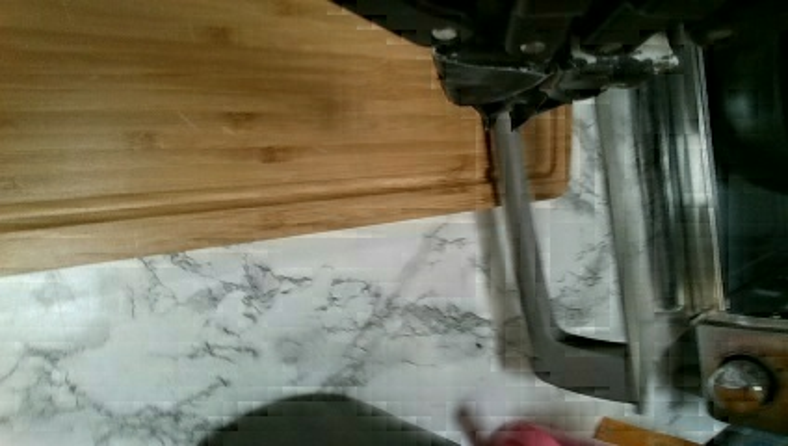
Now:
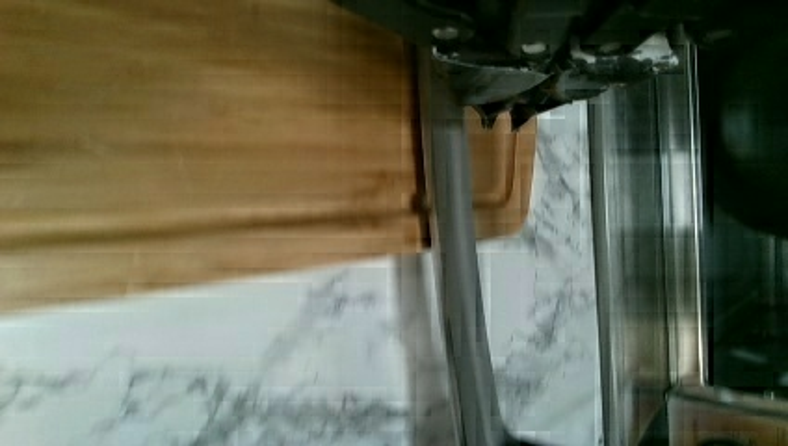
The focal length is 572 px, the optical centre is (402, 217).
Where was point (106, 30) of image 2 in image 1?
[319, 87]
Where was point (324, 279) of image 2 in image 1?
[433, 226]
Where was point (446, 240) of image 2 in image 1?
[509, 204]
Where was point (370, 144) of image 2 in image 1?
[458, 139]
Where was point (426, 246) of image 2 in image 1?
[497, 205]
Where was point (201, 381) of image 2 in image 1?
[367, 288]
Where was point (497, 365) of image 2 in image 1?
[554, 296]
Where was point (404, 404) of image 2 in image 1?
[488, 316]
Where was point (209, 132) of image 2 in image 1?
[369, 138]
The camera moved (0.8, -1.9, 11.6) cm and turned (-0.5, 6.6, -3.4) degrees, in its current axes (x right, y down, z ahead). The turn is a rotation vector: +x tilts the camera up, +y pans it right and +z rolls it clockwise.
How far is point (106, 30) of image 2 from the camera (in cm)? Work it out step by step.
In image 1: (319, 87)
Lens distortion: small
Corrected for the turn = (319, 87) rotated by (0.5, -6.6, 3.4) degrees = (258, 72)
Disparity in x = 258 − 106 = 152 px
Pixels from centre = 258 − 402 = -144 px
Depth = (focal length × move right − pixels from centre × move ahead) / disparity = (572 × 0.8 − (-144) × 11.6) / 152 = (457.6 − (-1670.4)) / 152 = 2128 / 152 = 14.0 cm
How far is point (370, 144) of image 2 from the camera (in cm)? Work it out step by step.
In image 1: (458, 139)
Lens distortion: small
Corrected for the turn = (458, 139) rotated by (0.5, -6.6, 3.4) degrees = (397, 136)
Disparity in x = 397 − 370 = 27 px
Pixels from centre = 397 − 402 = -5 px
Depth = (focal length × move right − pixels from centre × move ahead) / disparity = (572 × 0.8 − (-5) × 11.6) / 27 = (457.6 − (-58)) / 27 = 515.6 / 27 = 19.1 cm
